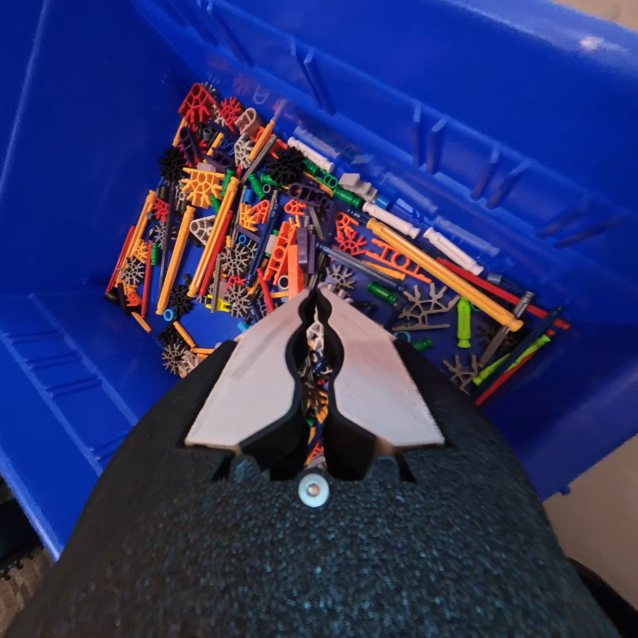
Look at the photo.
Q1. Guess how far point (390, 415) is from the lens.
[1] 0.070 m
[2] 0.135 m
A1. 1

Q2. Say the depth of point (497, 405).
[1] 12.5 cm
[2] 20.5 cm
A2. 1

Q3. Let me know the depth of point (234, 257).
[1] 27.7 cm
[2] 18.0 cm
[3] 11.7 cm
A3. 2

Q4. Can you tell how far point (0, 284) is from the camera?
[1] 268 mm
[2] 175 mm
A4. 2

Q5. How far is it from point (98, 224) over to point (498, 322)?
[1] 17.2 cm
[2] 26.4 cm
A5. 2

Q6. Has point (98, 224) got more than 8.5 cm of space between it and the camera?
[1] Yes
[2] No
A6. 1

